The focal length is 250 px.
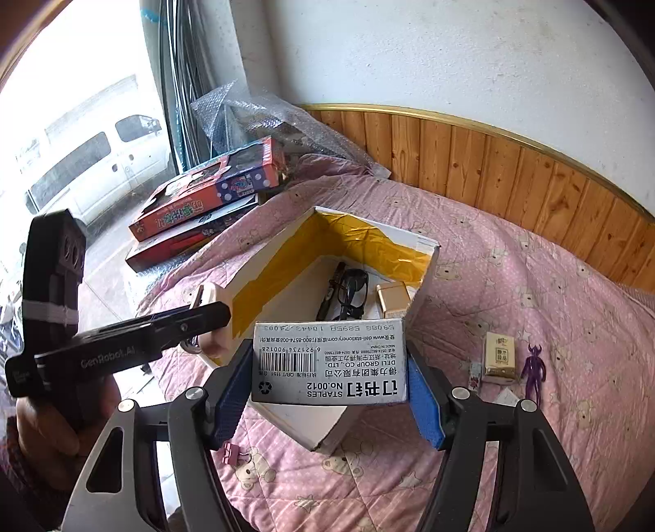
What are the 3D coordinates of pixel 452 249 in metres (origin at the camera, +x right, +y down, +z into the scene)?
(0.263, -0.059, 0.484)

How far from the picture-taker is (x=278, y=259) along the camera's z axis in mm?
406

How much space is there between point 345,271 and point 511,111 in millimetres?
529

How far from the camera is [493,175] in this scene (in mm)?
490

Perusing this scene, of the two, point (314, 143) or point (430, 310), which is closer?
point (430, 310)

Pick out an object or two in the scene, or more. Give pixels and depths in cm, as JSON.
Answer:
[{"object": "white yellow-lined cardboard container", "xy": [421, 281], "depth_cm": 28.1}]

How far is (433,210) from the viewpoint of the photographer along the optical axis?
1.918 feet

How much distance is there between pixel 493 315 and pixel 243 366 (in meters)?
0.419

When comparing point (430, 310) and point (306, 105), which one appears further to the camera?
point (306, 105)

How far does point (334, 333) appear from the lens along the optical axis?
106 mm

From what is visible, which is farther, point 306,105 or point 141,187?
point 141,187

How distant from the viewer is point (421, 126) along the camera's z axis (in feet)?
1.787

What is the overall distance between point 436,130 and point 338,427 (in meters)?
0.665

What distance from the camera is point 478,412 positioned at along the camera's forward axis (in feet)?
0.202

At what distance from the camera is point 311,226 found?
440mm

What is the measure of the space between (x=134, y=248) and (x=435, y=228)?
826 mm

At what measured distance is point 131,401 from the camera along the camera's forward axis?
6.1 cm

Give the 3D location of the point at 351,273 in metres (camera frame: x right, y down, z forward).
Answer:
(0.041, -0.006, 0.427)
